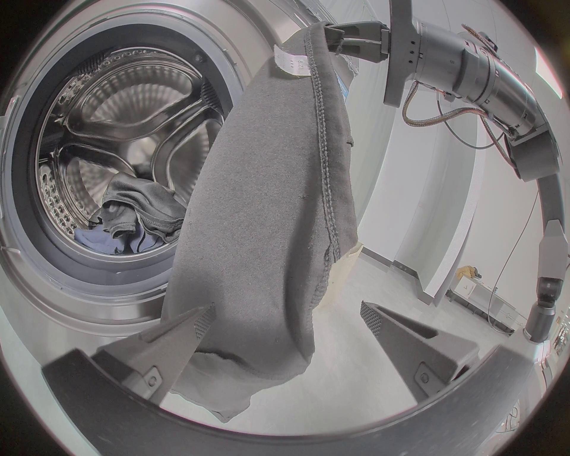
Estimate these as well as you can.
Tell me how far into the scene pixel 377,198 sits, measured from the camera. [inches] About 77.7 in.
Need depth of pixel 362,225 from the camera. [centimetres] About 210.7 cm.
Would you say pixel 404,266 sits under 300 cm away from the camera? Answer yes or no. Yes.
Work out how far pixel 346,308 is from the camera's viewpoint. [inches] Somewhere near 30.7 in.
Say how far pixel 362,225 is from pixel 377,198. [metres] I get 0.452 m.
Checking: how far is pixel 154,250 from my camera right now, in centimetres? Looks like 19.9 cm.
